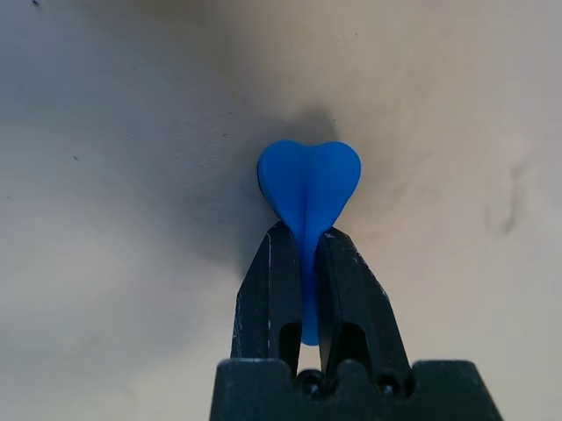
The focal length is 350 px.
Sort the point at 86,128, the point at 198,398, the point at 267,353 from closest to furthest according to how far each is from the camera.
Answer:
the point at 267,353, the point at 86,128, the point at 198,398

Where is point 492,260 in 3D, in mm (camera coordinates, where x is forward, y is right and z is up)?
(162, 102, -24)

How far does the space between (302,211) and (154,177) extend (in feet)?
0.167

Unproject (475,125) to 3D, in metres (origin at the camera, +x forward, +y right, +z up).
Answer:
(0.137, 0.079, 0.034)

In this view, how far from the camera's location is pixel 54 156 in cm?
10.7

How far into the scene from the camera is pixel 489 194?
149 mm

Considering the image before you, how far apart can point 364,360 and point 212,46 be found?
9.7 centimetres

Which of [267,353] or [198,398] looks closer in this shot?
[267,353]

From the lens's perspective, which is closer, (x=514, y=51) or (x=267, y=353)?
(x=267, y=353)

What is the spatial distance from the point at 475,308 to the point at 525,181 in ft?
0.213

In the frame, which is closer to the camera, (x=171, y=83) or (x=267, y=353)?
(x=267, y=353)

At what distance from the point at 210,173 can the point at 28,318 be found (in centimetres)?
8.3

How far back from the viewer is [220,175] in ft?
0.396

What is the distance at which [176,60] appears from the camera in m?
0.106

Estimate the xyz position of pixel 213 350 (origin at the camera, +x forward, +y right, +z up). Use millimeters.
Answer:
(143, -26, -58)

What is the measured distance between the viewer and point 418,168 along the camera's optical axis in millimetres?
137

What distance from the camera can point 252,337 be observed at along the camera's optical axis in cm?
7.4

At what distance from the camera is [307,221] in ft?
0.361

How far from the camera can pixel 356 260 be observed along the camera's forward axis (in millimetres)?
96

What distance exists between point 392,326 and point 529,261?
133 millimetres

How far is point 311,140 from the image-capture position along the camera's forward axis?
123 millimetres

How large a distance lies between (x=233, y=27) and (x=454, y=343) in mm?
176

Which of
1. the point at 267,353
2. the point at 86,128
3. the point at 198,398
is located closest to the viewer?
the point at 267,353
